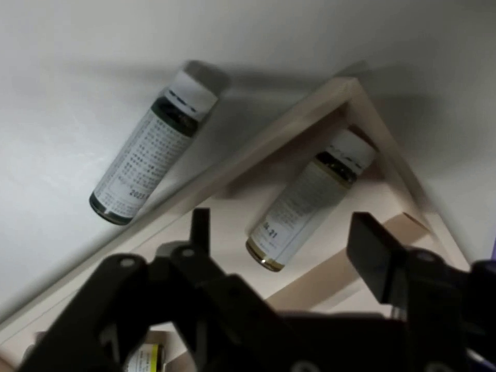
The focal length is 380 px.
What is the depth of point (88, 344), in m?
0.083
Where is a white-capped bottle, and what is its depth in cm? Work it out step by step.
Position in the image: (306, 202)
Edges: (256, 260), (361, 138)
Size in pixels = √((361 - 256)² + (260 - 138)²) = 161 px
True size ≈ 7.8 cm
Depth = focal length · true size / size in pixels = 380 · 7.8 / 161 = 18.4 cm
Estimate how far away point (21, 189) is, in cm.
19.7
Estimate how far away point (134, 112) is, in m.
0.188
